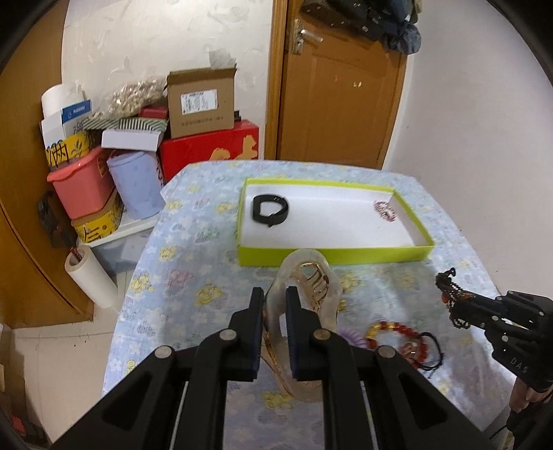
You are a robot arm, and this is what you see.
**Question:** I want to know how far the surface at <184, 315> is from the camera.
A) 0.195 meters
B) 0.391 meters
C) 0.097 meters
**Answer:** A) 0.195 meters

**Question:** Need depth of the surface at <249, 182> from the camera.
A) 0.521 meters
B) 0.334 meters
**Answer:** B) 0.334 meters

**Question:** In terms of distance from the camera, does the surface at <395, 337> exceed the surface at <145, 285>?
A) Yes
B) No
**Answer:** B) No

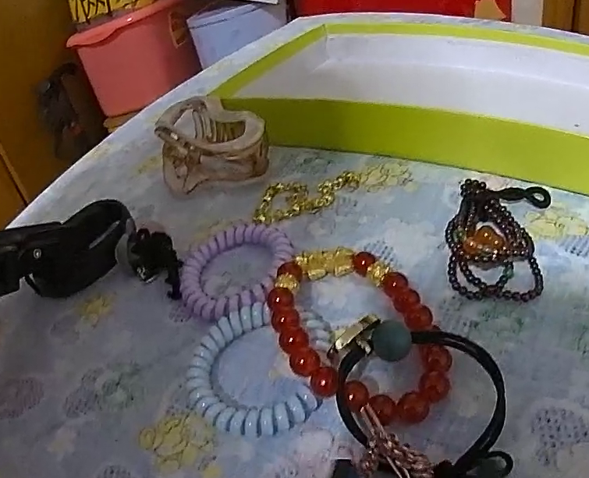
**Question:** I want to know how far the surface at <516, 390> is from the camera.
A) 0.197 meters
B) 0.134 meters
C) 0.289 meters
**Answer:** B) 0.134 meters

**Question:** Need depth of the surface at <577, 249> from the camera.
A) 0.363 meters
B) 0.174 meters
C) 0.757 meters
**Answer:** B) 0.174 meters

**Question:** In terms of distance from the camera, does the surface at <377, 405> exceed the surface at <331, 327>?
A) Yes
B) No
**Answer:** B) No

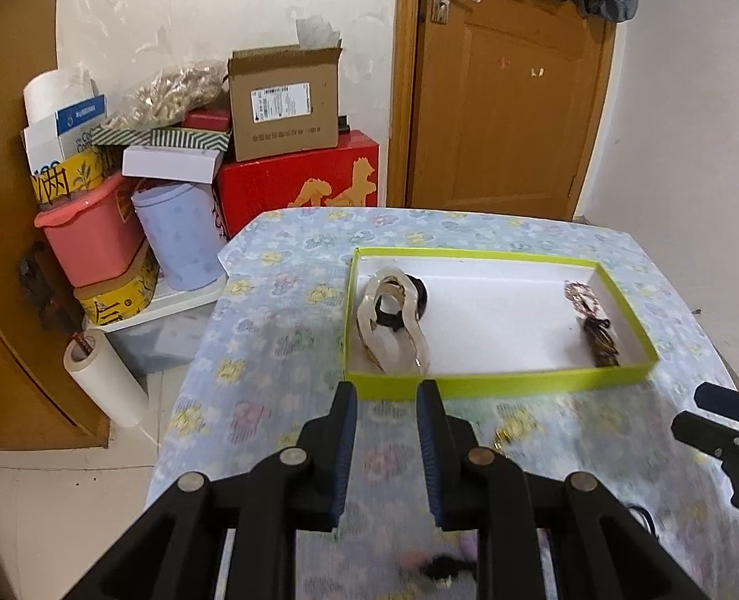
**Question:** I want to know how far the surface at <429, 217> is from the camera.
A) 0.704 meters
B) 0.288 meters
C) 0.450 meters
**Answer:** C) 0.450 meters

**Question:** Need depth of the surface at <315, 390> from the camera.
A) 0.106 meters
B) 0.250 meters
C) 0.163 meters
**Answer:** B) 0.250 meters

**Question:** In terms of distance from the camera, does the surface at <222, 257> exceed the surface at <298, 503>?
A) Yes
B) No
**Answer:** A) Yes

